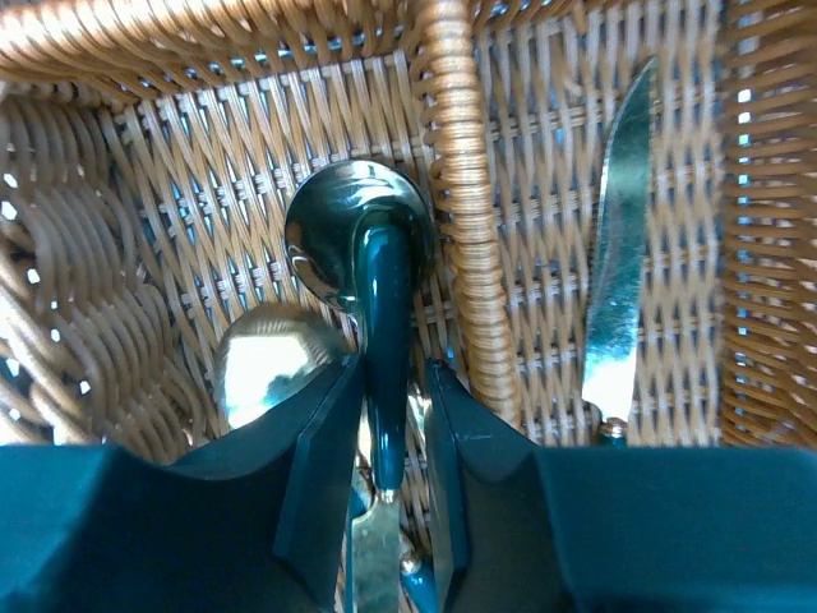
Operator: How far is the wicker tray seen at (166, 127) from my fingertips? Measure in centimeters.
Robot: around 9.2cm
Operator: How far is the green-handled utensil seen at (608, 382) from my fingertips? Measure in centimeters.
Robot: around 7.4cm
